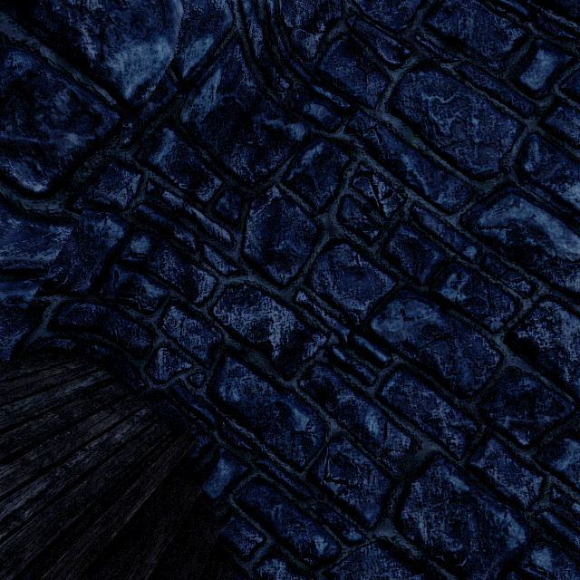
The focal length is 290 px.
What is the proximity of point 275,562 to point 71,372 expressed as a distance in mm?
2683

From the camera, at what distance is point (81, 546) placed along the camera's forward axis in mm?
1592

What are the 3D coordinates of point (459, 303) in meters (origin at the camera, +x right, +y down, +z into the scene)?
(1.56, 0.12, 2.67)

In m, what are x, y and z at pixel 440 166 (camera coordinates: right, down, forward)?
(1.40, -1.15, 2.69)

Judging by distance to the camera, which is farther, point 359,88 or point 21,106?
point 359,88

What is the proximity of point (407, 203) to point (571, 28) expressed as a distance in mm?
2038

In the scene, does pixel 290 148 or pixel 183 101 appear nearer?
pixel 183 101

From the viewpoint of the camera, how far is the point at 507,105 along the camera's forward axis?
262cm

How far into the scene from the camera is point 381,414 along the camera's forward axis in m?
2.75

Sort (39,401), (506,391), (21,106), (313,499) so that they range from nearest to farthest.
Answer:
1. (21,106)
2. (39,401)
3. (506,391)
4. (313,499)

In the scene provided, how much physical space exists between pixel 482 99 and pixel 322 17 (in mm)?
1669

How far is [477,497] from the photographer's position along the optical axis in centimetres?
265

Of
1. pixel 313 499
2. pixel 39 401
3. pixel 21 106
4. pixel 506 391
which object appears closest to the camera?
pixel 21 106

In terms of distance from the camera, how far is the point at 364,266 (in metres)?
2.77

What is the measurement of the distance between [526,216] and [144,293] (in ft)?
12.2

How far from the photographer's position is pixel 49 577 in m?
1.41

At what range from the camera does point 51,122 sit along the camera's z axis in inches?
55.4

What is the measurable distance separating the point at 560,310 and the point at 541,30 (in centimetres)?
250

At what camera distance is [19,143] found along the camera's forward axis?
1406 mm

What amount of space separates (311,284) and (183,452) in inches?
75.7

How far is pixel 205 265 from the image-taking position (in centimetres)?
296

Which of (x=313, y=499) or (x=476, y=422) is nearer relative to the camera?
(x=476, y=422)

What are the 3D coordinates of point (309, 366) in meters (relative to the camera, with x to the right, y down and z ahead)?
(0.19, 0.75, 2.83)
